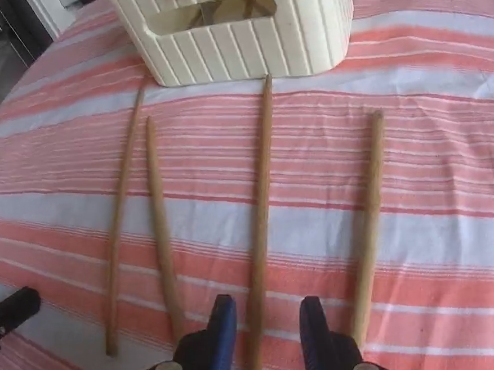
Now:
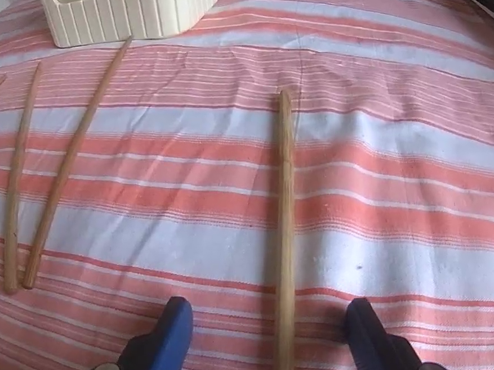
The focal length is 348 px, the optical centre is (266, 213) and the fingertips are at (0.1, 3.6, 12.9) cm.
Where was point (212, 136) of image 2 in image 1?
[446, 267]
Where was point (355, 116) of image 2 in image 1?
out of view
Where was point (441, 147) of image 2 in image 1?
out of view
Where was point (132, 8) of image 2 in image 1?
[267, 41]
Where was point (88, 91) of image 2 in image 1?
[241, 173]
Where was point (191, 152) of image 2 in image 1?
[428, 295]
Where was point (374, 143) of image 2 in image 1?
out of view
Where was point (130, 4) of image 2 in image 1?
[263, 36]
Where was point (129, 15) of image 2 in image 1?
[263, 49]
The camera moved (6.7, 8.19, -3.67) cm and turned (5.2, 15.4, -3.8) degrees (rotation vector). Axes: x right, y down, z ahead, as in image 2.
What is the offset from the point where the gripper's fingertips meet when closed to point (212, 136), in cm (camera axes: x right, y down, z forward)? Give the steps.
Same point in image 1: (446, 267)
Lens distortion: large, but it has little effect on this depth
Without the rotation = (446, 267) rotated by (-5.2, -15.4, 3.8) degrees = (337, 302)
Disparity in y = 302 − 136 = 166 px
Pixels from centre = 302 − 213 = 89 px
Depth = (focal length × move down − pixels from centre × move ahead) ÷ disparity = (348 × 8.19 − 89 × (-3.67)) ÷ 166 = (2850.12 − (-326.63)) ÷ 166 = 3176.75 ÷ 166 = 19.1 cm
Right of the camera ≈ -3.0 cm
Down from the camera ≈ -4.4 cm
From the fingertips = (right, down, depth) − fingertips = (-3.0, -4.4, 19.1) − (0.1, 3.6, 12.9) = (-3.1, -8.0, 6.2) cm
Between the fingers? no
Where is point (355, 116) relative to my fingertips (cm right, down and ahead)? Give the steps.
Same point in image 1: out of view, so can't triangulate
Depth by eye ≈ 19.1 cm
Right of the camera ≈ 5.2 cm
Down from the camera ≈ -5.6 cm
From the fingertips = (right, down, depth) − fingertips = (5.2, -5.6, 19.1) − (0.1, 3.6, 12.9) = (5.1, -9.2, 6.2) cm
Between the fingers? no
